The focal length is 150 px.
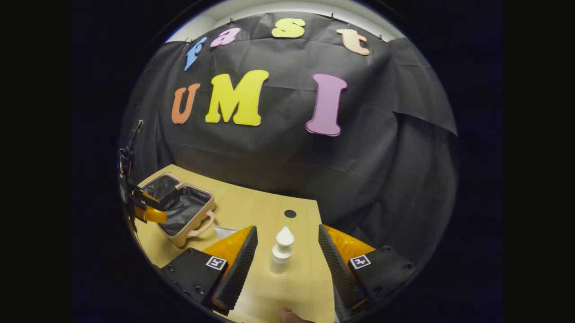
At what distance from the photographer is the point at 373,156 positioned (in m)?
0.659

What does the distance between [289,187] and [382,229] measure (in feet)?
2.176

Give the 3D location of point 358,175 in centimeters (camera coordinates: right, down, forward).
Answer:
(38.0, 6.9, 70.0)

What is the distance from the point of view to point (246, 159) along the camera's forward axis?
2.347ft

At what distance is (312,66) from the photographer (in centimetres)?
52.0

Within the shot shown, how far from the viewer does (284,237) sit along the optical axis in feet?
0.857

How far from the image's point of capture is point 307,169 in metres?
0.711

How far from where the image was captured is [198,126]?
707 millimetres

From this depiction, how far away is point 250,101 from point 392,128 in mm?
772

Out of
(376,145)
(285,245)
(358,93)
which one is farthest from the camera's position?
(376,145)

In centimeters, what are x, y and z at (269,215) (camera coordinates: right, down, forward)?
(-8.5, 25.8, 59.3)

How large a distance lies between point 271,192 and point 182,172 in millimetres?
673

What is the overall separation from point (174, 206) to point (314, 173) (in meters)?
0.727

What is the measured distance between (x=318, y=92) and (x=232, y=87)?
438 millimetres

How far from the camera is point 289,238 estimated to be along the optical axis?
0.261 m

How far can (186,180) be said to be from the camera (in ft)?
2.345

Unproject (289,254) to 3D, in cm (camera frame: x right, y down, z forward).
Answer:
(0.1, 24.4, 27.2)

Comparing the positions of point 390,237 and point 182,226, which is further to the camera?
point 390,237

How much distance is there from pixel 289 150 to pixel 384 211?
70.3cm

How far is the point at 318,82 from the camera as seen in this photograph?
53.3 centimetres

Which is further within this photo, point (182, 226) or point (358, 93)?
point (358, 93)

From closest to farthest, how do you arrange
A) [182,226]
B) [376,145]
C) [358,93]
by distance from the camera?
[182,226]
[358,93]
[376,145]
